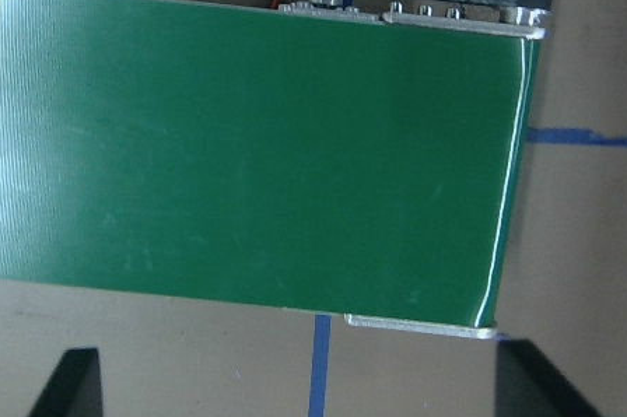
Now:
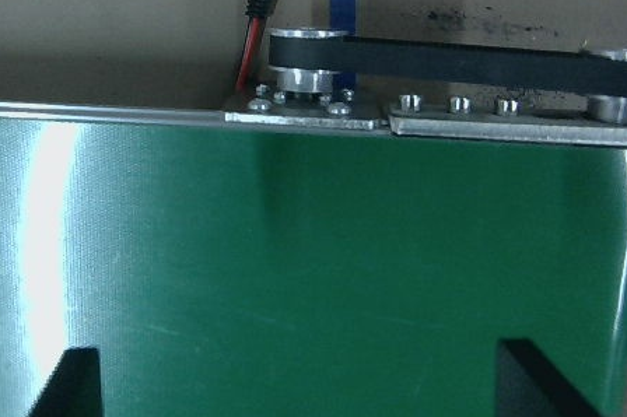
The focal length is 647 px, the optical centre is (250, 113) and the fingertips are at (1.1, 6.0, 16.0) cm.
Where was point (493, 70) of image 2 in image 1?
out of view
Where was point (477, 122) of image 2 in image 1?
[437, 17]
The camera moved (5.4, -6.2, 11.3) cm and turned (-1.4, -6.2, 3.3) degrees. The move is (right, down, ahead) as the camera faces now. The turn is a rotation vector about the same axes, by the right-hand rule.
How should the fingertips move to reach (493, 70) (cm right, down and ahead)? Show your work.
Match in image 1: out of view, so can't triangulate
Estimated depth ≈ 19.3 cm
Right of the camera = (x − centre x) × depth ÷ focal length = (493 − 250) × 19.3 ÷ 647 = 7.2 cm
Down from the camera = (y − centre y) × depth ÷ focal length = (70 − 113) × 19.3 ÷ 647 = -1.3 cm
Offset = (right, down, depth) − fingertips = (7.2, -1.3, 19.3) − (1.1, 6.0, 16.0) = (6.1, -7.3, 3.3) cm
Between the fingers? no
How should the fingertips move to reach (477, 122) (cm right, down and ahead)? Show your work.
Match in image 1: (437, 17)
Lens distortion: small
Corrected for the turn = (437, 17) rotated by (1.4, 6.2, -3.3) degrees = (510, -16)
Parallax in y = -16 − 122 = -138 px
Pixels from centre = -16 − 113 = -129 px
Depth = (focal length × move down − pixels from centre × move ahead) ÷ parallax = (647 × (-6.2) − (-129) × 11.3) ÷ (-138) = (-4011.4 − (-1457.7)) ÷ (-138) = -2553.7 ÷ (-138) = 18.5 cm
Right of the camera = (x − centre x) × depth ÷ focal length = (477 − 250) × 18.5 ÷ 647 = 6.5 cm
Down from the camera = (y − centre y) × depth ÷ focal length = (122 − 113) × 18.5 ÷ 647 = 0.3 cm
Offset = (right, down, depth) − fingertips = (6.5, 0.3, 18.5) − (1.1, 6.0, 16.0) = (5.4, -5.7, 2.5) cm
Between the fingers? no
